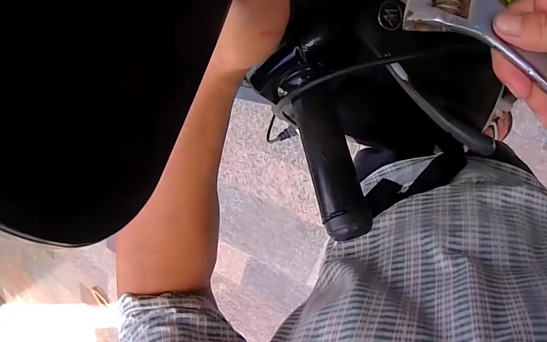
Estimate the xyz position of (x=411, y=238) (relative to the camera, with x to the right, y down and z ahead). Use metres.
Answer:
(0.119, 0.059, 0.304)

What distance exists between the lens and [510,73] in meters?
0.179

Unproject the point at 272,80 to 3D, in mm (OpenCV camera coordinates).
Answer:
(-3, -75, 302)

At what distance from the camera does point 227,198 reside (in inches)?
67.44

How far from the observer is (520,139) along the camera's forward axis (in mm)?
1144

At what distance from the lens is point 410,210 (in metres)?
0.332

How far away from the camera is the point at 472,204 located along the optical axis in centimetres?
30.4

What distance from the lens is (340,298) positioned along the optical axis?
26.4 cm

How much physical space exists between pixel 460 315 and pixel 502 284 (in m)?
0.047

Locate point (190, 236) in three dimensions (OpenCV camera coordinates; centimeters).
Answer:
(-6.7, 5.0, 28.7)

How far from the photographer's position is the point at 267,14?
169 millimetres

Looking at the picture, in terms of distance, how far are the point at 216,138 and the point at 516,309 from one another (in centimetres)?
23.6

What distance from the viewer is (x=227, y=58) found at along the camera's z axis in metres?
0.198

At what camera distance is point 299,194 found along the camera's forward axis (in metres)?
1.538
